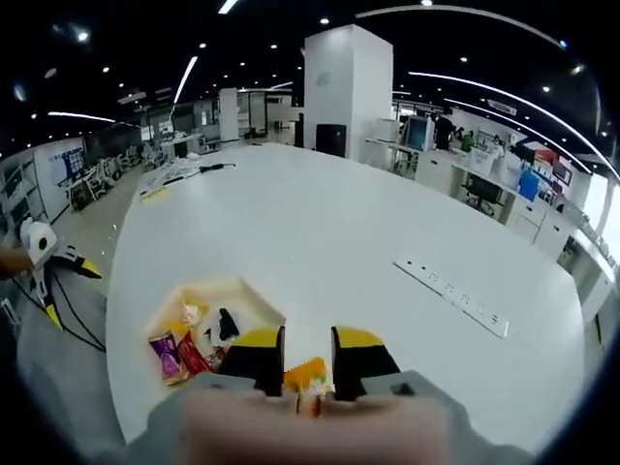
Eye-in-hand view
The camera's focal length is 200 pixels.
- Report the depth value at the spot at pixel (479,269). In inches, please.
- about 14.2 in
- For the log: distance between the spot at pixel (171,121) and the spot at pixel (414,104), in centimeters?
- about 780.4 cm
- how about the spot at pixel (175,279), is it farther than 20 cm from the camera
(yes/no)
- yes
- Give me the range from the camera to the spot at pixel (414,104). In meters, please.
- about 4.966 m
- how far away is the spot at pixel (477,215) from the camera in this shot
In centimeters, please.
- about 60.6 cm
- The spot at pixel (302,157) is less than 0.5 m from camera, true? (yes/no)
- no
